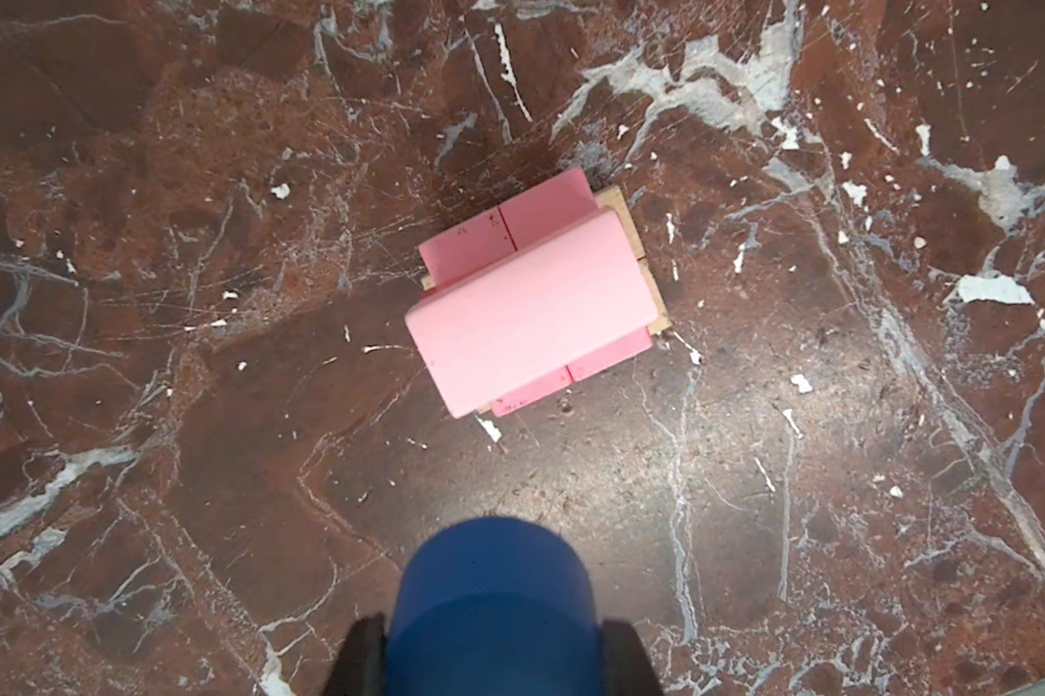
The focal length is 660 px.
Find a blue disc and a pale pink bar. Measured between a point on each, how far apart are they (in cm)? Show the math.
Blue disc: pixel (496, 675), depth ≈ 8.4 cm
Pale pink bar: pixel (554, 300), depth ≈ 17.0 cm
Difference in the image plane ≈ 4.5 cm
Depth difference = 17.0 − 8.4 = 8.6 cm
Straight-line distance = √(difference in the image plane² + depth difference²) = √(4.5² + 8.6²) = 9.7 cm
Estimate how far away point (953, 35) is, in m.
0.226
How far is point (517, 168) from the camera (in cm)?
23.8
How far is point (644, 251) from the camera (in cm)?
24.2
